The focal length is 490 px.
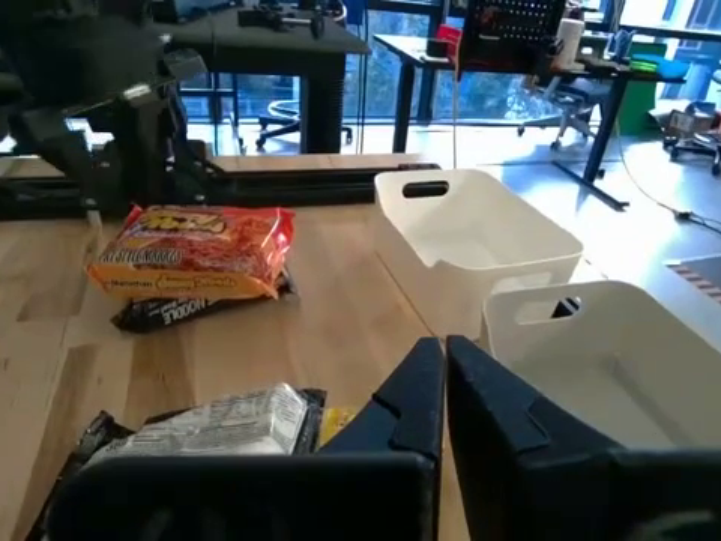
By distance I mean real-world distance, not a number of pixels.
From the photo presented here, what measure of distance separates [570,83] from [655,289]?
219.7cm

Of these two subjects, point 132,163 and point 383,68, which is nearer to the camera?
point 132,163

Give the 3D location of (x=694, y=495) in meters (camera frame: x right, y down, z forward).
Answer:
(0.024, 0.016, 0.033)

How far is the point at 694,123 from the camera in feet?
12.387

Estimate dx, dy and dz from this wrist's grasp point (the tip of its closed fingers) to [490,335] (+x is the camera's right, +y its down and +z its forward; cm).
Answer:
(6.8, 2.5, 21.3)

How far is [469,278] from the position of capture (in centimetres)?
37.3

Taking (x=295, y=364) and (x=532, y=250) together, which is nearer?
(x=295, y=364)

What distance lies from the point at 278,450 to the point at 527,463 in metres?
0.217

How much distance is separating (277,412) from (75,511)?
0.244m

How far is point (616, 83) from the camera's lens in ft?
9.130

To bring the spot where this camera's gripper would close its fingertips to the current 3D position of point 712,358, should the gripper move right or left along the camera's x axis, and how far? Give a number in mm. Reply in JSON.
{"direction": "right", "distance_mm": 207}

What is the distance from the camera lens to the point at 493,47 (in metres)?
2.092

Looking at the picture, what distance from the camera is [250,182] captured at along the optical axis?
63.2 cm

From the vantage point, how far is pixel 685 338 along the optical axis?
1.026ft

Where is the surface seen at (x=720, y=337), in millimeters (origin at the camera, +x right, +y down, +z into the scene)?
(1435, 267, 1813)

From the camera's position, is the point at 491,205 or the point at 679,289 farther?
the point at 679,289

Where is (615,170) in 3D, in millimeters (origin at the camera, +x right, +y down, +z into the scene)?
(1887, -740, 3448)

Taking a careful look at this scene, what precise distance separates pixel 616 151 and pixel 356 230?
3.860m

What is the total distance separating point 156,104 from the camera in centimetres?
38.0

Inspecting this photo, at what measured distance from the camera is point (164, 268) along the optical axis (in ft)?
1.220

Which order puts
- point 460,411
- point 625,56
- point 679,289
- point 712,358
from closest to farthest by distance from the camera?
point 460,411, point 712,358, point 679,289, point 625,56

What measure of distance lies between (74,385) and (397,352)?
0.234 metres

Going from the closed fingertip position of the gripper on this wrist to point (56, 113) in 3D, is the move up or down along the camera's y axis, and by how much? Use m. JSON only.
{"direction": "up", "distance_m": 0.121}

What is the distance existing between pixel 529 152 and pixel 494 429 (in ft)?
12.544

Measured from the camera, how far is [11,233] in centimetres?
51.9

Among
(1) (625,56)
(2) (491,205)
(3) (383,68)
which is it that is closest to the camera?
(2) (491,205)

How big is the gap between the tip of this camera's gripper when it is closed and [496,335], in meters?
0.255
